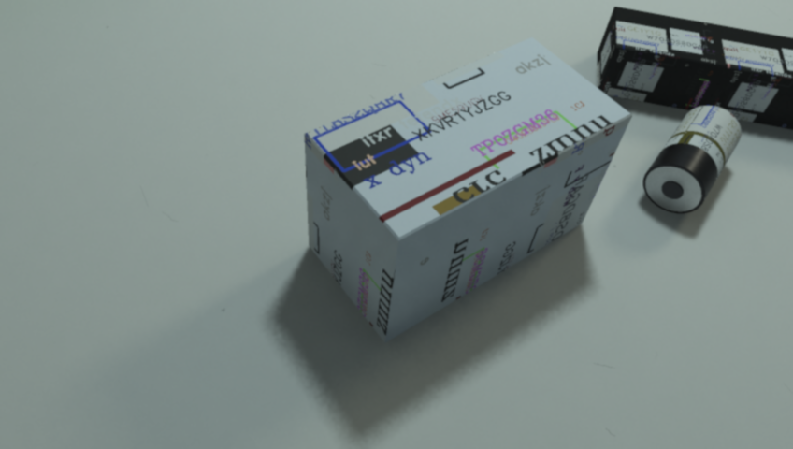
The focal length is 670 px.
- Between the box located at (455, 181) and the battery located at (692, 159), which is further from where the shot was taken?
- the battery
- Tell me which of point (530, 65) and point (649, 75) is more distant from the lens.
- point (649, 75)
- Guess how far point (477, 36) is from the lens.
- 46.2 centimetres
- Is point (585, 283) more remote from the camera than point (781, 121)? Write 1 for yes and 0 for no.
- 0
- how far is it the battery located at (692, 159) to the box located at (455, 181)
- 15.8 centimetres
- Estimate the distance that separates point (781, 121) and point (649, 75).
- 9.0 centimetres
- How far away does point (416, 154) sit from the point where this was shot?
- 27.5 centimetres
